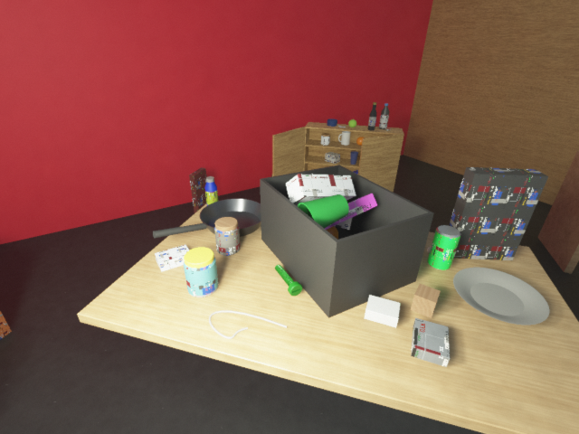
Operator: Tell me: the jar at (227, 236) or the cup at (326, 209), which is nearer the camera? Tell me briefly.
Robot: That would be the cup.
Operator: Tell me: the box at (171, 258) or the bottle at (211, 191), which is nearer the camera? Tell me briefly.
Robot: That would be the box.
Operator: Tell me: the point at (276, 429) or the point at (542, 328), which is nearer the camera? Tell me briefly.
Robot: That would be the point at (542, 328).
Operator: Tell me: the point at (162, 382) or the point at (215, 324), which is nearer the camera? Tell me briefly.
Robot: That would be the point at (215, 324).
